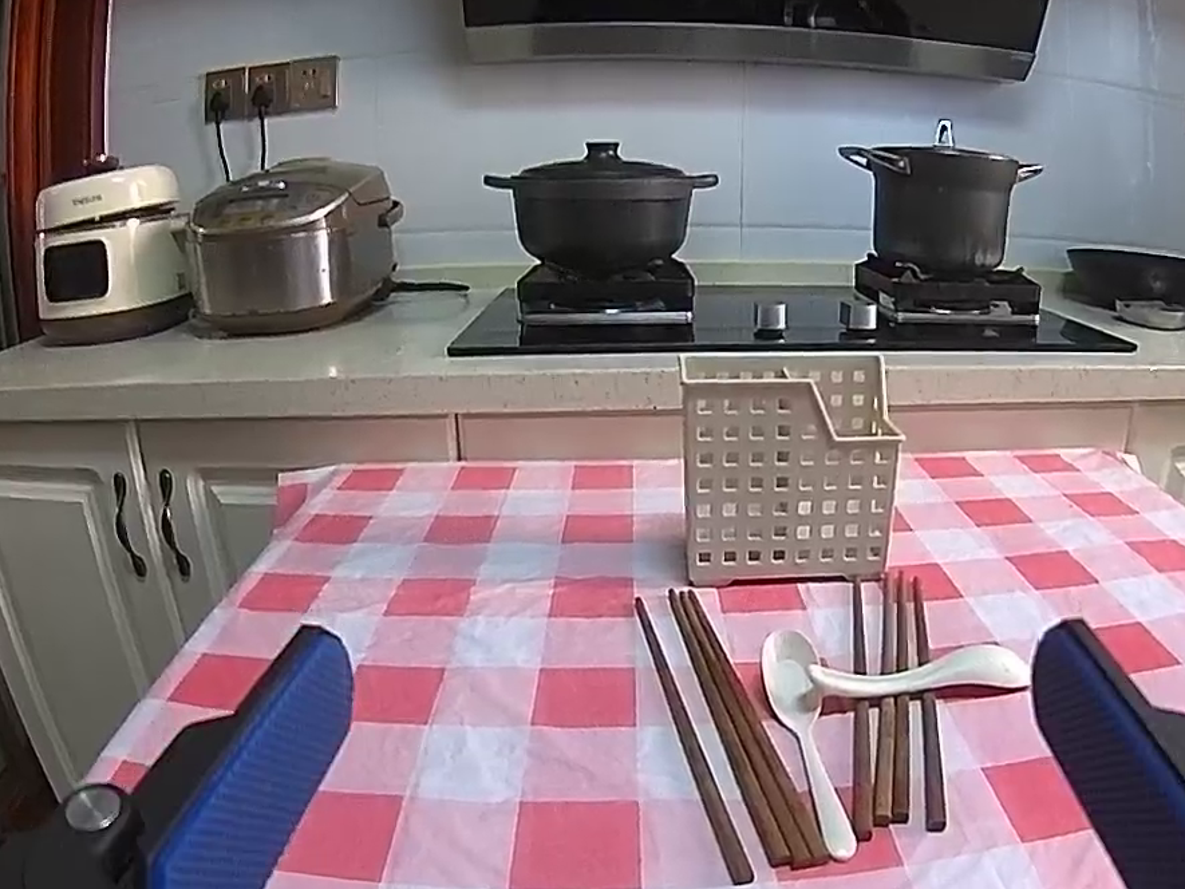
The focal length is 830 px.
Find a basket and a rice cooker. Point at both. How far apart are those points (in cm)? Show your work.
Basket: at (789, 442), depth ~ 53.1 cm
Rice cooker: at (111, 272), depth ~ 90.1 cm
Difference in the image plane ~ 86.5 cm
Depth difference = 90.1 - 53.1 = 37.0 cm
Straight-line distance = sqrt(difference in the image plane**2 + depth difference**2) = sqrt(86.5**2 + 37.0**2) = 94.1 cm
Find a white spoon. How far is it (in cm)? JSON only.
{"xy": [789, 659], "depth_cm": 44.1}
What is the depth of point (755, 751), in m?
0.383
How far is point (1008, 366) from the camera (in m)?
0.803
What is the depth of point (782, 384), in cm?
51.9
